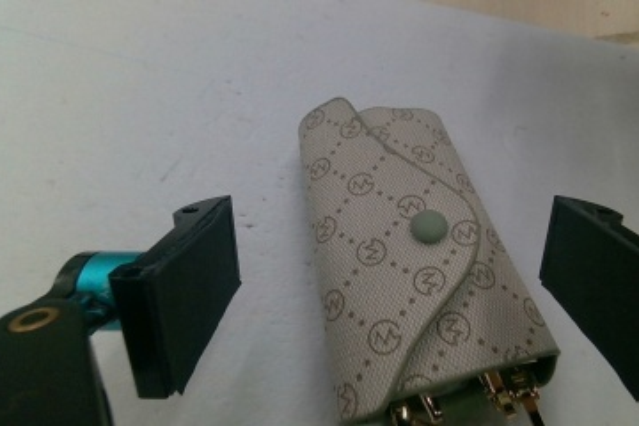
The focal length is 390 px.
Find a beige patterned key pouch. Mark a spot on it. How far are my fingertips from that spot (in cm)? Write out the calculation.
Where the fingertips would meet: at (388, 238), depth ≈ 11.4 cm
Beige patterned key pouch: at (433, 322), depth ≈ 9.8 cm
Ahead = object depth - fingertip depth = 9.8 - 11.4 = -1.6 cm
Right of the fingertips ≈ 1.0 cm
Down from the fingertips ≈ 2.0 cm
Distance = sqrt(ahead^2 + right^2 + down^2) = sqrt((-1.6)^2 + 1.0^2 + 2.0^2) = 2.7 cm
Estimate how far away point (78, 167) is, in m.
0.156
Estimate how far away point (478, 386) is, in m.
0.100
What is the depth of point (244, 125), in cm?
17.4
